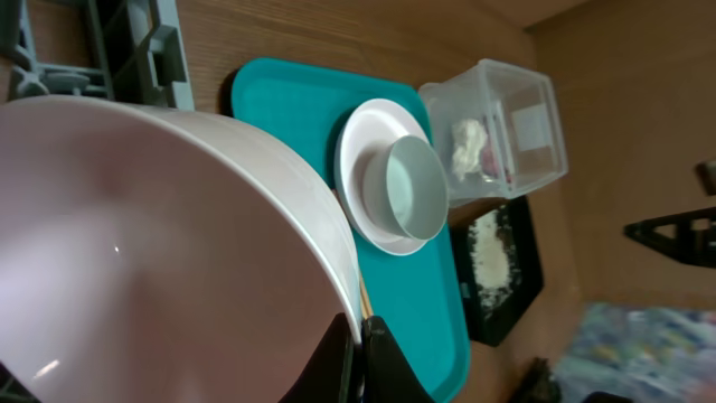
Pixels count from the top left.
> Range to the spot at (483, 36)?
[A] 0.519 meters
[B] 1.505 meters
[C] 1.056 meters
[D] 0.740 meters
D
> Range to the spot at (525, 347)?
[A] 0.690 meters
[B] 2.983 meters
[C] 1.434 meters
A
> Range to the spot at (286, 63)?
[A] 1.130 meters
[B] 0.623 meters
[C] 0.190 meters
[D] 0.344 meters
D
